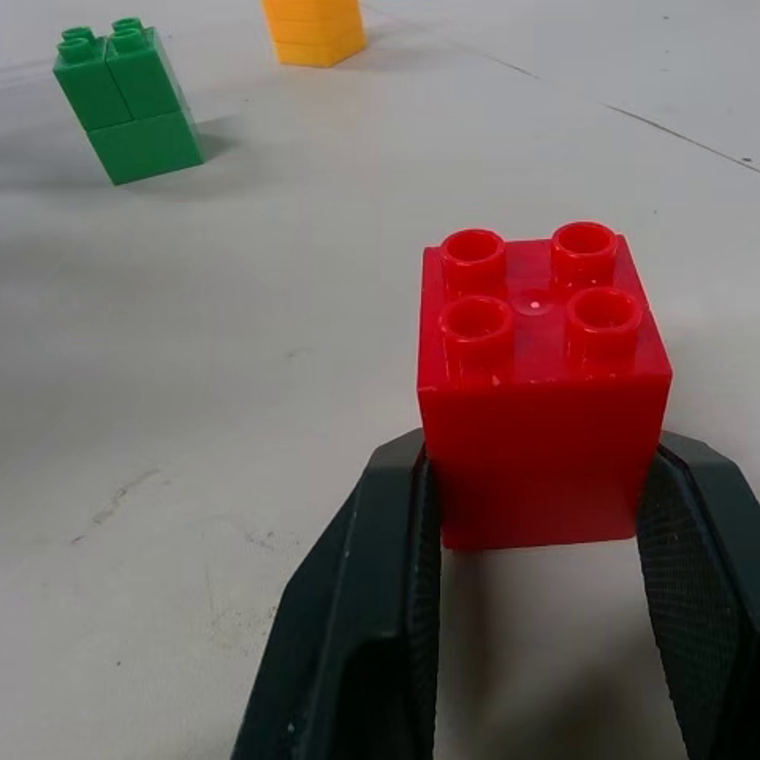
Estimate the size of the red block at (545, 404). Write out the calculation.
Real span ~ 4.7 cm
Edge pixels: (534, 241), (555, 544)
Span in the image = sqrt((555 - 534)**2 + (544 - 241)**2) = 304 px
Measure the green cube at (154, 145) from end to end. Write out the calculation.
Real span ~ 3.1 cm
Edge pixels: (101, 159), (194, 135)
Span in the image = sqrt((194 - 101)**2 + (159 - 135)**2) = 96 px
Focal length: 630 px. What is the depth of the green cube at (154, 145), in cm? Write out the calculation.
Depth = focal length * real span / span in the image = 630 * 3.1 / 96 = 20.3 cm
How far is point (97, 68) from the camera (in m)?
0.19
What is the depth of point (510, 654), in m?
0.09
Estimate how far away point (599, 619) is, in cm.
9.1
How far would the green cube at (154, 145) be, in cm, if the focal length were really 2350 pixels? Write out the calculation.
Depth = focal length * real span / span in the image = 2350 * 3.1 / 96 = 75.9 cm
